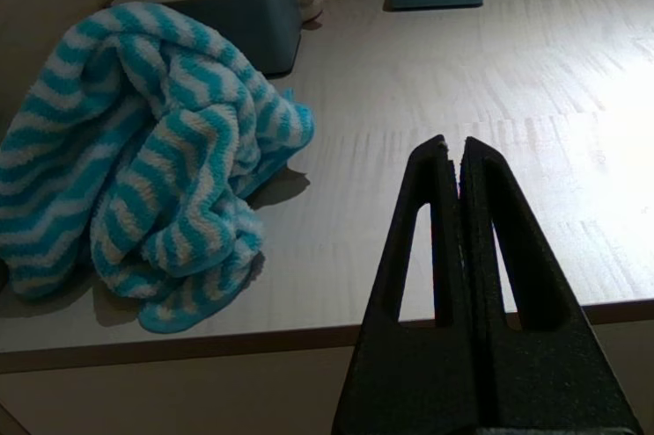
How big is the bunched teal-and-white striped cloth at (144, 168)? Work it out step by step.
Actual size ≈ 15.8 cm
Edge pixels: (101, 280), (200, 23)
Apparent size = √((200 − 101)² + (280 − 23)²) = 275 px
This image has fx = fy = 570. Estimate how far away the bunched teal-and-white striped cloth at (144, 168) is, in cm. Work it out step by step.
Distance from the camera = focal length × actual size / apparent size = 570 × 15.8 / 275 = 32.7 cm
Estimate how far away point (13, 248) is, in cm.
32.7
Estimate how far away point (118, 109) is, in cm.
33.9
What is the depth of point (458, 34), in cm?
61.7
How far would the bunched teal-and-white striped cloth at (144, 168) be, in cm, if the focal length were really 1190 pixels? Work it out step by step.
Distance from the camera = focal length × actual size / apparent size = 1190 × 15.8 / 275 = 68.4 cm
